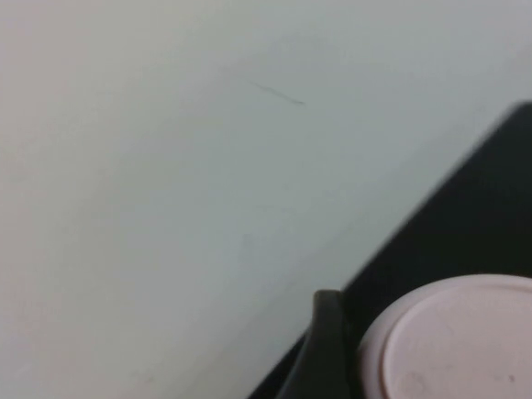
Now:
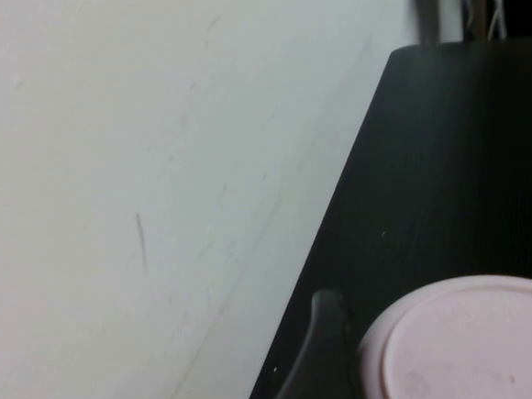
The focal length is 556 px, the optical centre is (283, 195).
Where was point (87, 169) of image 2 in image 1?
[214, 228]
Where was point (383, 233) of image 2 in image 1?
[419, 262]
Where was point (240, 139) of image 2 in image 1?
[309, 203]
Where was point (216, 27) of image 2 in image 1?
[297, 147]
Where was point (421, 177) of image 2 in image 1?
[465, 224]
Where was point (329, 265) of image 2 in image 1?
[375, 277]
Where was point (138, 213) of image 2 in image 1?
[238, 246]
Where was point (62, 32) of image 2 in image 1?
[209, 174]
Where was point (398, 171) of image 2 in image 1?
[451, 217]
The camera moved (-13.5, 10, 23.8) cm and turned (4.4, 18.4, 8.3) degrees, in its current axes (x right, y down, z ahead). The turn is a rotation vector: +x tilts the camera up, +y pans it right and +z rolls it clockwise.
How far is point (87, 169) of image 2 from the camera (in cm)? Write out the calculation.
Match in image 1: (214, 228)
Lens distortion: small
Corrected for the turn = (214, 228) rotated by (-4.4, -18.4, -8.3) degrees = (27, 301)
Parallax in y = 301 - 169 = 132 px
Pixels from centre = 301 - 195 = 106 px
Depth = (focal length * move down - pixels from centre * move ahead) / parallax = (556 * 10 - 106 * 23.8) / 132 = (5560 - 2522.8) / 132 = 3037.2 / 132 = 23.0 cm
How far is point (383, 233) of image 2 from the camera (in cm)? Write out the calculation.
Match in image 1: (419, 262)
Lens distortion: small
Corrected for the turn = (419, 262) rotated by (-4.4, -18.4, -8.3) degrees = (250, 296)
Parallax in x = 250 - 383 = -133 px
Pixels from centre = 250 - 283 = -33 px
Depth = (focal length * move right - pixels from centre * move ahead) / parallax = (556 * (-13.5) - (-33) * 23.8) / (-133) = (-7506 - (-785.4)) / (-133) = -6720.6 / (-133) = 50.5 cm
